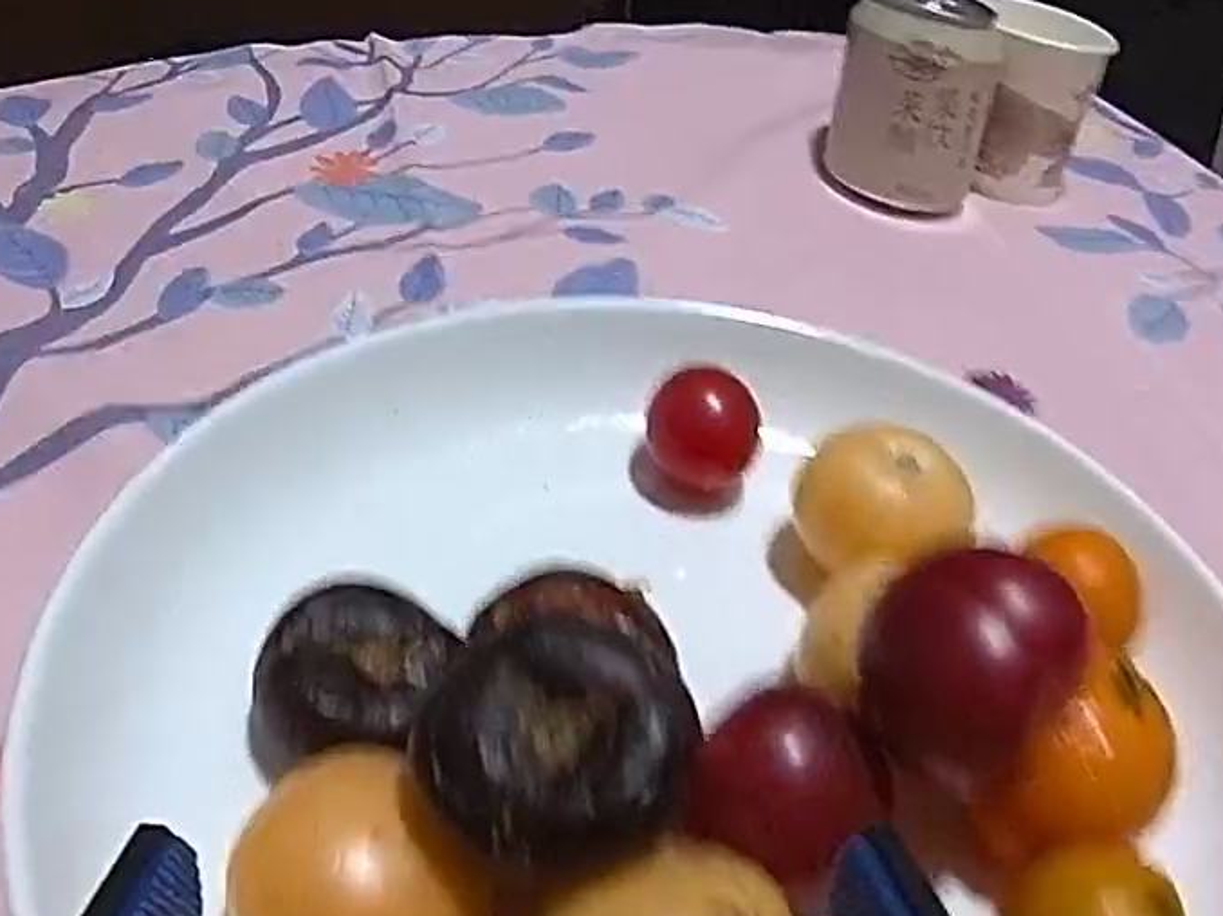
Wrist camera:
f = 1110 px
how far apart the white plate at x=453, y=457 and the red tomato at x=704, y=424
I get 6.1 cm.

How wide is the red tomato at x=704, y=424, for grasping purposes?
Something like 2.8 cm.

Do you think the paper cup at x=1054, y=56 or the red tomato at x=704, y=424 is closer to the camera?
The red tomato sits closer.

